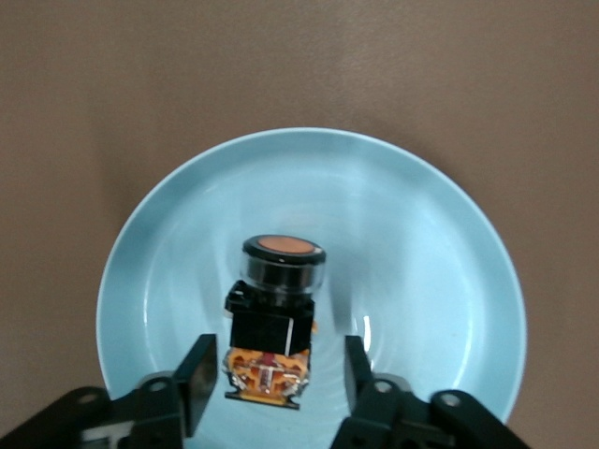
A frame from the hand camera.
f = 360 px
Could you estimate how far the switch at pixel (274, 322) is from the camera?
5.7 in.
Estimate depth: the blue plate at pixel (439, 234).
6.3 in.
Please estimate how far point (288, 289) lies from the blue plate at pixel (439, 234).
2.8 in.
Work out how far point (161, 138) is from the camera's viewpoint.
6.6 in.
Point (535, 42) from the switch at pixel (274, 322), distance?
6.3 in.
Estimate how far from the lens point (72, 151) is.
6.7 in.
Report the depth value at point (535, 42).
6.0 in.
